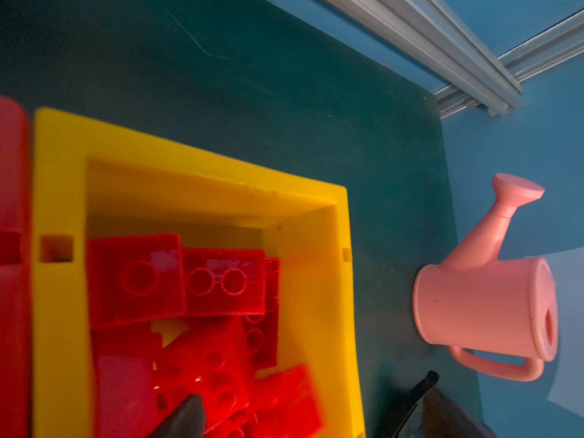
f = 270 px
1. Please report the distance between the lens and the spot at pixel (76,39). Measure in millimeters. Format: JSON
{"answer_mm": 154}
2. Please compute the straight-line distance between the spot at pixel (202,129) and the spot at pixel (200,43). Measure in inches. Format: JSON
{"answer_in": 2.2}
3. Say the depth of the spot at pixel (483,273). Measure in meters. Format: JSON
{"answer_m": 0.254}
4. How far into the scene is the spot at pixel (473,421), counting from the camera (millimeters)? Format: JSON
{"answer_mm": 288}
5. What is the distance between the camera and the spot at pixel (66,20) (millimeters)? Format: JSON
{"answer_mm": 153}
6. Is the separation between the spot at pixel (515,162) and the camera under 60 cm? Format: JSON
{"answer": true}
